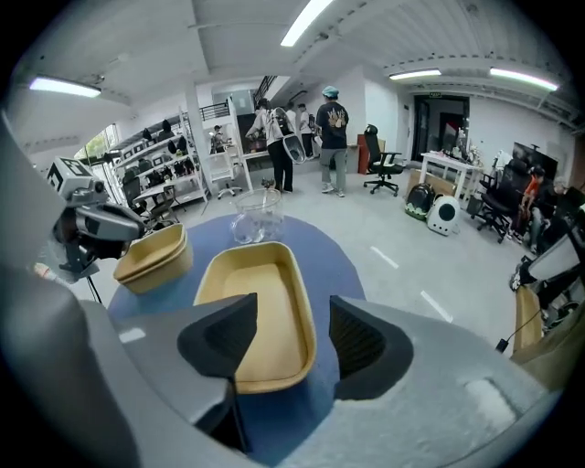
Operator: blue table visible? Answer yes or no.
Robot: yes
Operator: If I'm looking through this camera, how far away is pixel (352,221)? Report lengths in cm. Number only.
Robot: 145
Operator: What's the length of the vector from pixel (314,105) to pixel (383,227)? Report lengths in cm. Number only.
Robot: 448
Operator: As seen in the photo, which lies farther from the camera: the tray at (265,293) or pixel (406,189)?
Robot: pixel (406,189)
